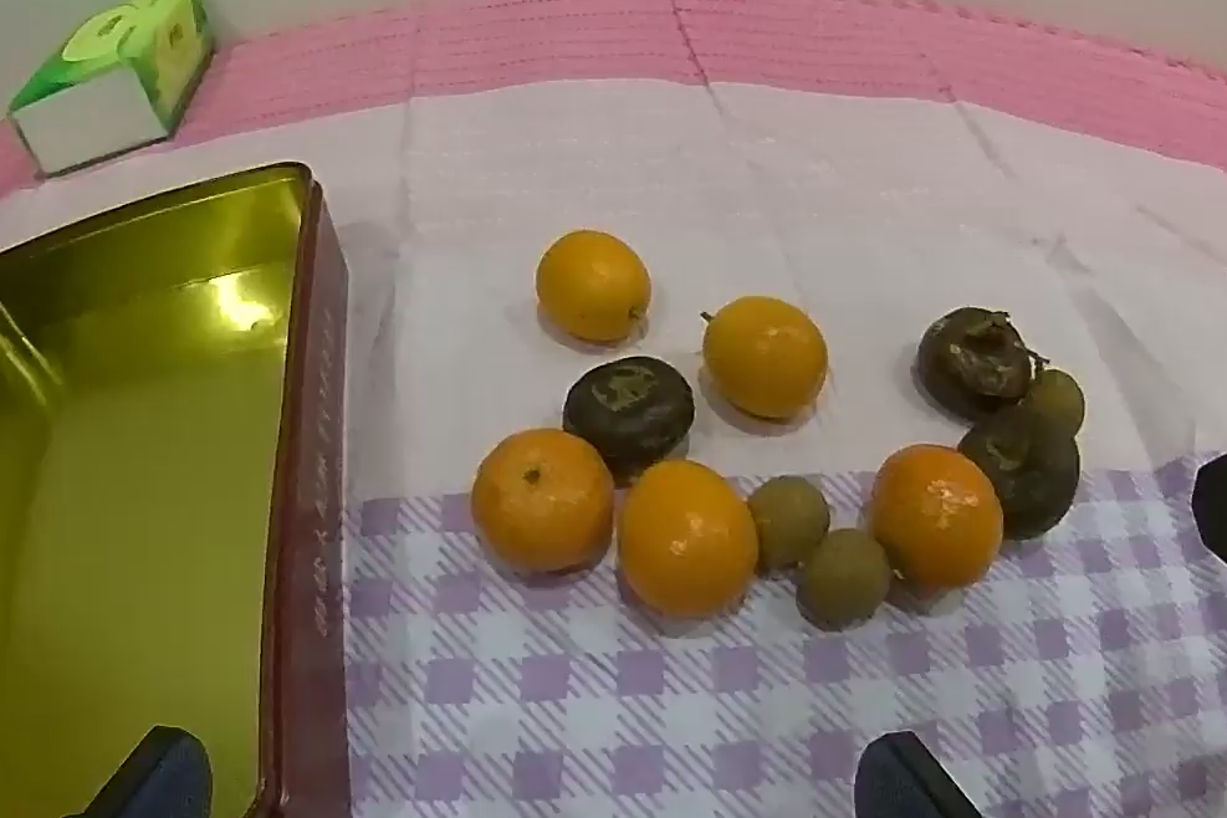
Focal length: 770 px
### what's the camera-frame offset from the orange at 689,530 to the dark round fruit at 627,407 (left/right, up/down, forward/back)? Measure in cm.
Left by 1.1 cm, up by 3.4 cm, forward by 3.1 cm.

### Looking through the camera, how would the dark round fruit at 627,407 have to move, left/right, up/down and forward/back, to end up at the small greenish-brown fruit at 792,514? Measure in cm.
Right by 4.2 cm, down by 3.0 cm, back by 1.9 cm.

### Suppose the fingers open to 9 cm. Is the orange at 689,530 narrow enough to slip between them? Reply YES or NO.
YES.

